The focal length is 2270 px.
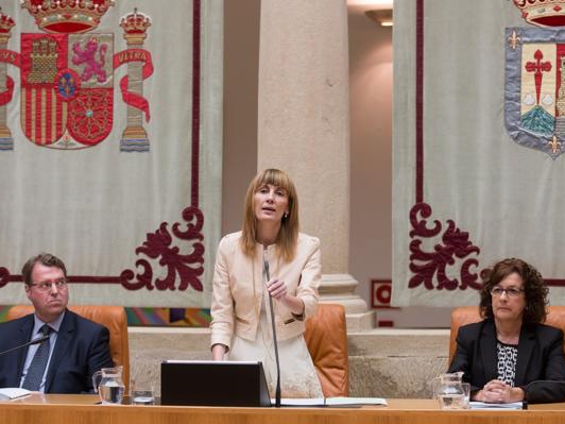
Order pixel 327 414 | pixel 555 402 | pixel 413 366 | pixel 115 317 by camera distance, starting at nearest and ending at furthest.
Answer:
pixel 327 414, pixel 555 402, pixel 115 317, pixel 413 366

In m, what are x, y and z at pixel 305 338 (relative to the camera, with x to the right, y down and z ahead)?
(0.10, 0.56, 10.03)

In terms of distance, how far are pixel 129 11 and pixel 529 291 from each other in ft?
14.2

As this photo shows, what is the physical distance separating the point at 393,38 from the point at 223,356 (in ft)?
13.4

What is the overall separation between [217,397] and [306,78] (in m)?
5.14

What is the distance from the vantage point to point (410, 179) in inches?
474

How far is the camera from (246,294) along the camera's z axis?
848cm

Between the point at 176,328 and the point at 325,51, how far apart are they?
1.71 metres

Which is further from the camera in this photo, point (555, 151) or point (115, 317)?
point (555, 151)

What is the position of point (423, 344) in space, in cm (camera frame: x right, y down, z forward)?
(73, 69, 1177)

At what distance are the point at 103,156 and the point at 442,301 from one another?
6.79ft

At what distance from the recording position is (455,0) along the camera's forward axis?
1211 centimetres

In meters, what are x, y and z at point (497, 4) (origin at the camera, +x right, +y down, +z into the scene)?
(1.14, -1.10, 12.02)

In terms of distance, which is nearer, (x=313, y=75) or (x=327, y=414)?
(x=327, y=414)

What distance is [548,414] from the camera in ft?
22.4

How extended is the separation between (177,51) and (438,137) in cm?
154

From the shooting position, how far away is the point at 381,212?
18.3 m

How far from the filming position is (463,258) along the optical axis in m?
11.9

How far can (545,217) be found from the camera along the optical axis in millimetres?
11863

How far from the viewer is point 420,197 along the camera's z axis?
1201cm

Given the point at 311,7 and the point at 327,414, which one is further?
the point at 311,7

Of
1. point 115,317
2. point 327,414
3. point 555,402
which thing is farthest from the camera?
point 115,317

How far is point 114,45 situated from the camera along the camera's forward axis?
493 inches
